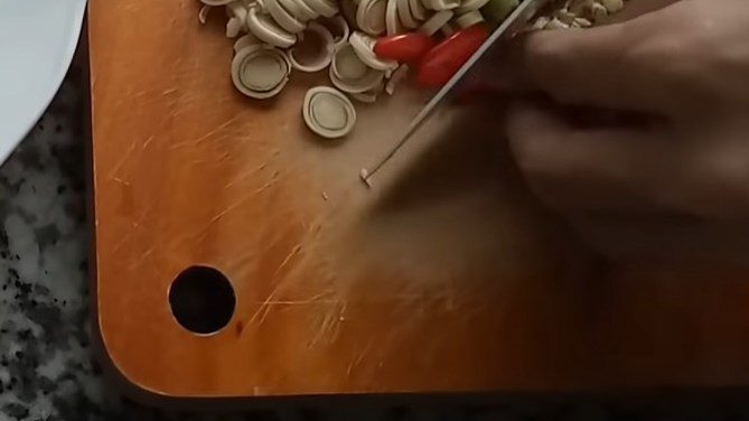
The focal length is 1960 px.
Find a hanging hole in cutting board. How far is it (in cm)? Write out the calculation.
Location: (202, 299)
Edge pixels: (184, 270), (221, 329)
Apparent size = √((221 − 184)² + (329 − 270)²) = 70 px
True size ≈ 2.3 cm
Distance from the camera = focal length × true size ÷ apparent size = 1960 × 2.3 ÷ 70 = 64.4 cm
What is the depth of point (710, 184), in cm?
56.7
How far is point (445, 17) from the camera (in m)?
0.678
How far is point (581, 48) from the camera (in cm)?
61.7
